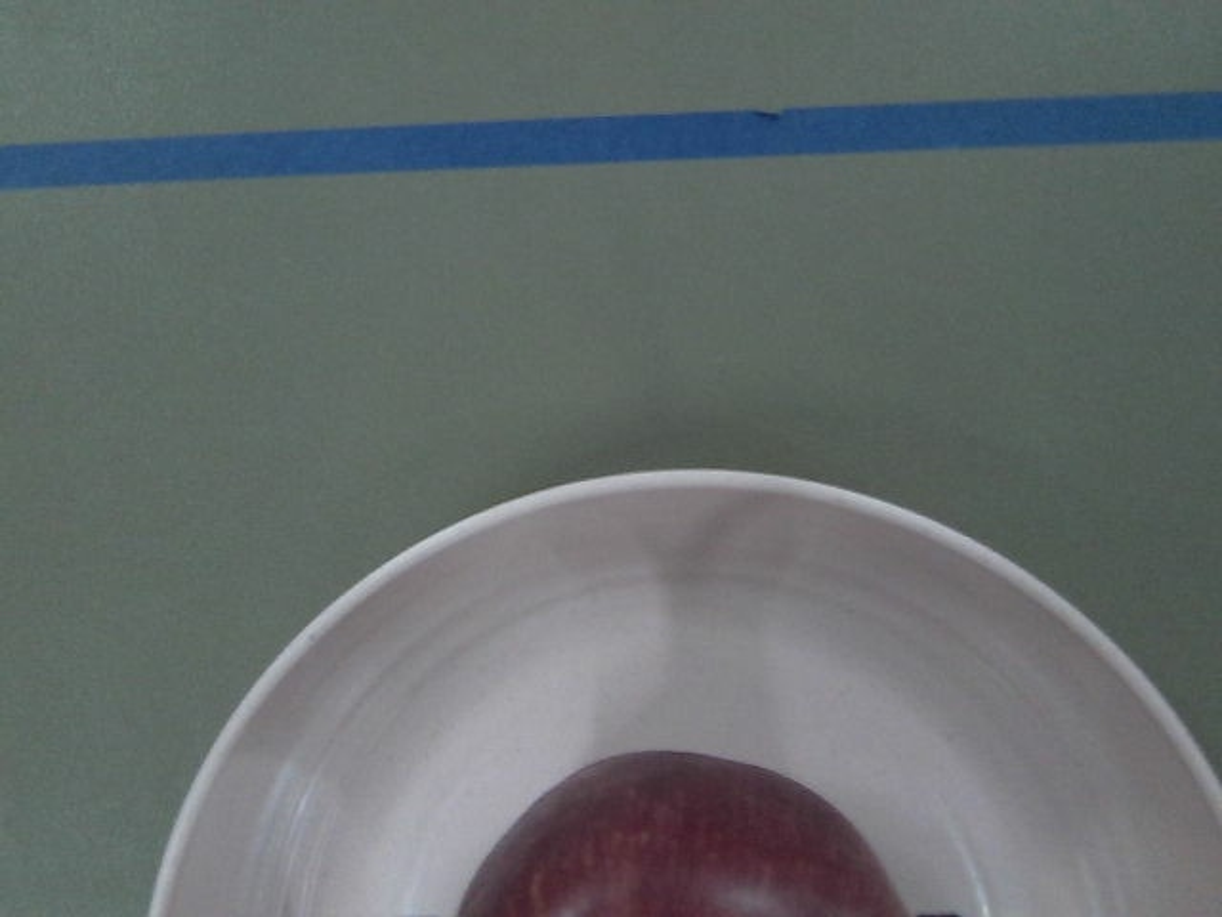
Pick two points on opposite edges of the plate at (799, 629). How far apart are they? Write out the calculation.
Physical size ≈ 16.0 cm
Opposite edges: (251, 693), (1156, 693)
Size in pixels = 1156 - 251 = 905 px
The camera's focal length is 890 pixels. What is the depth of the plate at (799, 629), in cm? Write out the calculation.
Distance = focal length · physical size / size in pixels = 890 · 16.0 / 905 = 15.7 cm
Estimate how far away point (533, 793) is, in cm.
17.8
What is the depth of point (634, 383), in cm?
18.6
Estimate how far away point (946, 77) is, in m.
0.183
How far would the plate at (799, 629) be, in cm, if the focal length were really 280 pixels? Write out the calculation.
Distance = focal length · physical size / size in pixels = 280 · 16.0 / 905 = 5.0 cm
